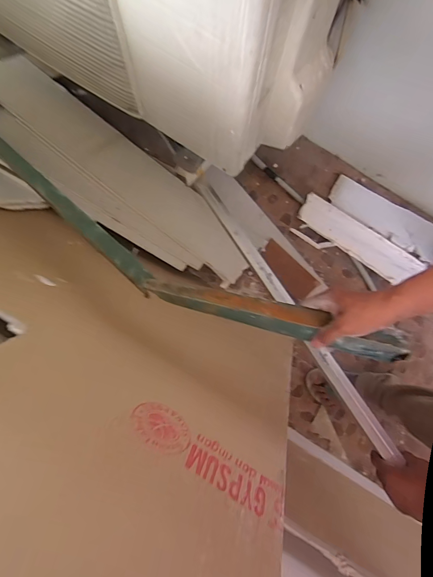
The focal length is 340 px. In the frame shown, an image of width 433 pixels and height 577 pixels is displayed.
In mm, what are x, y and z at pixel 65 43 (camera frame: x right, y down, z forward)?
(-316, -513, 704)

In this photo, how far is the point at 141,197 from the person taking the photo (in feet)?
3.35

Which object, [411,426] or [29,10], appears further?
[411,426]

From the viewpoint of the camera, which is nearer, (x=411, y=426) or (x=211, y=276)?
(x=411, y=426)

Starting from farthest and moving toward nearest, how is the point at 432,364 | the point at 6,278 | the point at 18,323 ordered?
the point at 432,364
the point at 6,278
the point at 18,323

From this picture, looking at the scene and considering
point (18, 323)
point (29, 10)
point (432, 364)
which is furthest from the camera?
point (432, 364)

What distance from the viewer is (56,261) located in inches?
28.10

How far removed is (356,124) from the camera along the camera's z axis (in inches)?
40.61

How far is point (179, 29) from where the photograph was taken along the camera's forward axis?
20.73 inches

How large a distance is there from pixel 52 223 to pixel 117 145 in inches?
15.42

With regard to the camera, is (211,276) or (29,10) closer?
(29,10)

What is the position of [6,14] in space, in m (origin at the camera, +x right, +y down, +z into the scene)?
(-0.471, -0.615, 0.756)

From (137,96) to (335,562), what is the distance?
38.44 inches

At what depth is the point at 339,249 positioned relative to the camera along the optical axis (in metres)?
1.08

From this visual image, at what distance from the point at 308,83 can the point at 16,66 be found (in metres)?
0.99

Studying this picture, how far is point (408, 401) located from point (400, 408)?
0.092 feet

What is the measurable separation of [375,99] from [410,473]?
933mm

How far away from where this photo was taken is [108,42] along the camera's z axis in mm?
635

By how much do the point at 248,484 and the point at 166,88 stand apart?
711mm

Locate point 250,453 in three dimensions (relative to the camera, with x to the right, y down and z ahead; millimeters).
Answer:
(52, 252, 515)

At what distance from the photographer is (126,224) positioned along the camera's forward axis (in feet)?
3.16

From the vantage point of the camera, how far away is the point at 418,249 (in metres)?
1.09

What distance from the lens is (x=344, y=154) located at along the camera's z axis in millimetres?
1133
